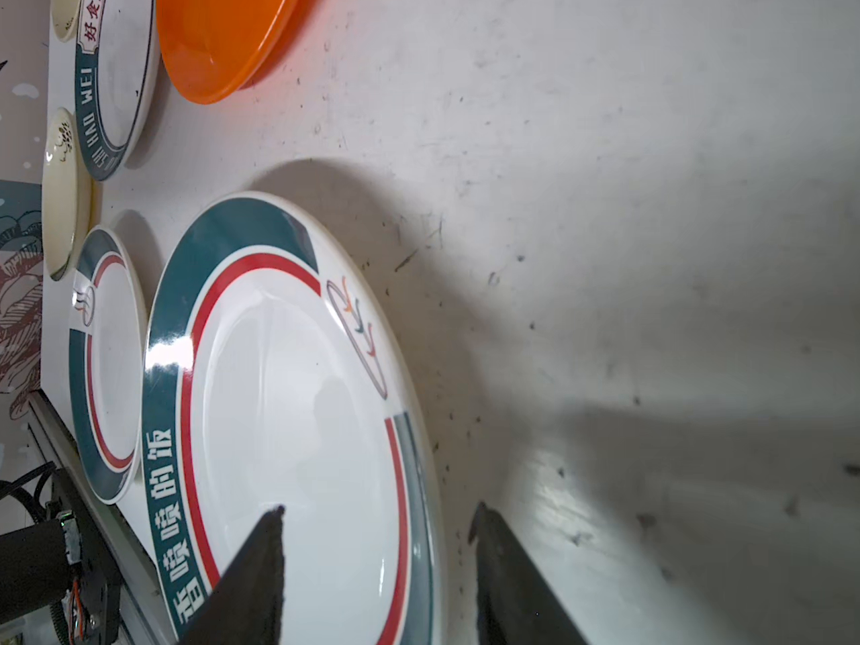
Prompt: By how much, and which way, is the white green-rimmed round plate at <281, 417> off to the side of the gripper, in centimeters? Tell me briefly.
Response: Measured left/right from the fingertips, the white green-rimmed round plate at <281, 417> sits 4.2 centimetres left.

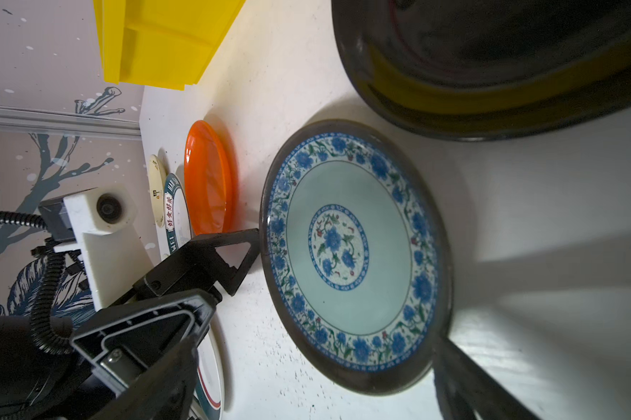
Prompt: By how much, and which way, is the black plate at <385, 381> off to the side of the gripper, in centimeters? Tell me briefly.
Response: Measured left/right from the fingertips, the black plate at <385, 381> sits 3.7 centimetres right.

